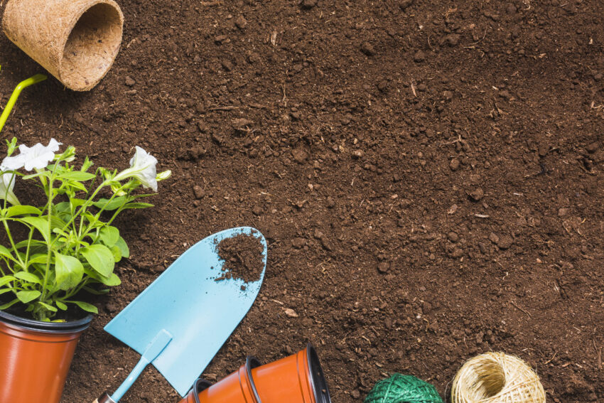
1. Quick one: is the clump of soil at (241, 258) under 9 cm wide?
yes
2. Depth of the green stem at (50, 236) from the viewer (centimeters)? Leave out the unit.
49
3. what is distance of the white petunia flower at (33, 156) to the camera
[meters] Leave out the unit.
0.47
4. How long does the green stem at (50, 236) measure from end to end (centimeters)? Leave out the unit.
13
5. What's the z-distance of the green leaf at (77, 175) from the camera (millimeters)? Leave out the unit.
488
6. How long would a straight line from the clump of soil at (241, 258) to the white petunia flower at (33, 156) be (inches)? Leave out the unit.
8
